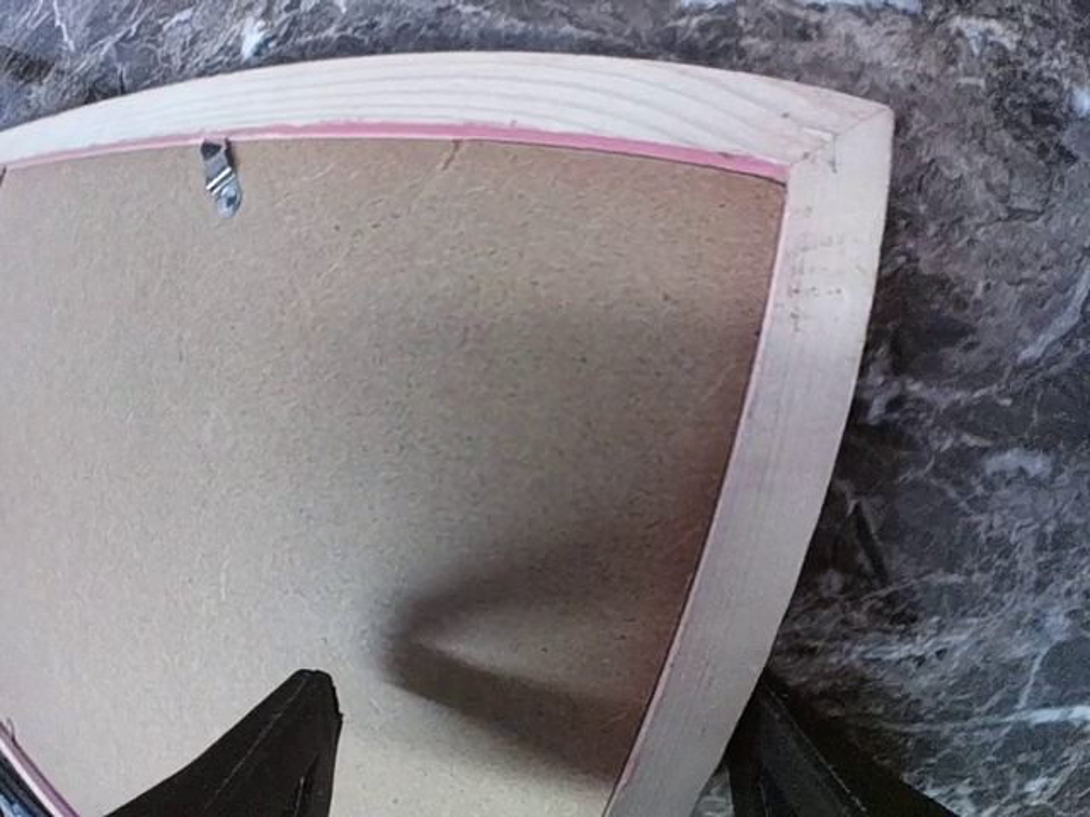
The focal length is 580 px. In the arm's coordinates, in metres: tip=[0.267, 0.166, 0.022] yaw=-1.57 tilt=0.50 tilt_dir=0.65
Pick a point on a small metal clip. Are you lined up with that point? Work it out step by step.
Small metal clip: pixel (222, 179)
Going straight down, the gripper lands at: (544, 687)
Offset right in the picture: about -0.080 m
Offset up in the picture: about 0.106 m
Picture right, in the arm's axes = (cos(yaw), sin(yaw)) = (cos(-1.57), sin(-1.57)) = (0.001, -1.000)
Picture up, in the arm's axes = (-sin(yaw), cos(yaw)) = (1.000, 0.001)
Move = offset right * picture right + offset up * picture up = -0.080 * (0.001, -1.000) + 0.106 * (1.000, 0.001) = (0.106, 0.080) m
Goal = tip + move = (0.267, 0.166) + (0.106, 0.080) = (0.373, 0.246) m
Distance to move = sqrt(0.106^2 + 0.080^2) = 0.133 m
Lined up (within 0.02 m)? 0.133 >= 0.02, so no
